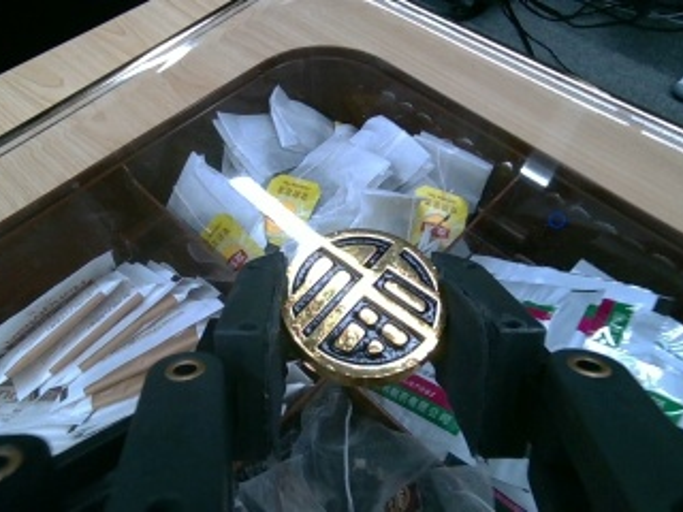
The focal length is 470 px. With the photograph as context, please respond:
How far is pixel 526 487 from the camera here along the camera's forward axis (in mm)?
146

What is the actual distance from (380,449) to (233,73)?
0.877 feet

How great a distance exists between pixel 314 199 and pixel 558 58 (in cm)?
148.5

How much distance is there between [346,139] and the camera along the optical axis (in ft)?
0.746

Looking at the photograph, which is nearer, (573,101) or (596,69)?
(573,101)

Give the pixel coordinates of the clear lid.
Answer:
(551,173)

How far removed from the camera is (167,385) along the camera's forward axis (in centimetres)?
6.3

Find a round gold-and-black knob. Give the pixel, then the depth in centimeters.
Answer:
[361, 310], 9.0 centimeters

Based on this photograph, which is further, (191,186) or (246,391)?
(191,186)

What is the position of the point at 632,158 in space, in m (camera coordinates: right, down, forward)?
(0.178, -0.059, 0.292)

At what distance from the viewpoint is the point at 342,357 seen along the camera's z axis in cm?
8.5

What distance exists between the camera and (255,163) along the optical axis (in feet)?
0.691

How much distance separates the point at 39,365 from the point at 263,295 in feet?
0.447

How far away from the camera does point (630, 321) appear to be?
0.179m

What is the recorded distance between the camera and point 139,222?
207mm

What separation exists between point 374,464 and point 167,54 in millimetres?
306

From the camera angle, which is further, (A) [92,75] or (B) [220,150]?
(A) [92,75]

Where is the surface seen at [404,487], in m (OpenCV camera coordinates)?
(0.018, 0.068, 0.136)

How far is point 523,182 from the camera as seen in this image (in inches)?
8.23
